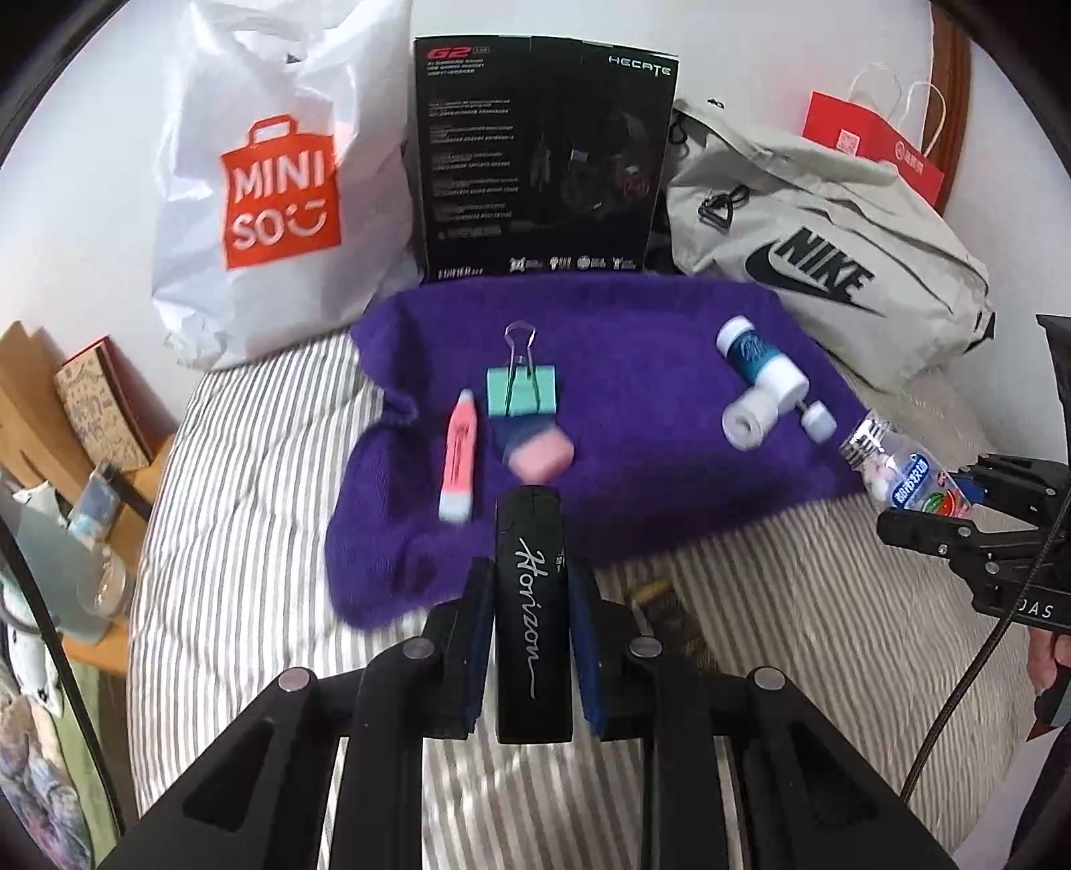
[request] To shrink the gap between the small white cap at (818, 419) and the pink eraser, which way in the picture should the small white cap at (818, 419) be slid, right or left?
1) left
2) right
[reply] 1
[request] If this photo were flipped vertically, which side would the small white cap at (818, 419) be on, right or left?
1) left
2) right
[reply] 2
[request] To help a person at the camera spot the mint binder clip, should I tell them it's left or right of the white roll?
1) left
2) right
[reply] 1
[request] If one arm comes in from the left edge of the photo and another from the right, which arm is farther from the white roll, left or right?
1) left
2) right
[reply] 1
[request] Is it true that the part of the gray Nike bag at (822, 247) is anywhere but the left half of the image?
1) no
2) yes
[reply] 2
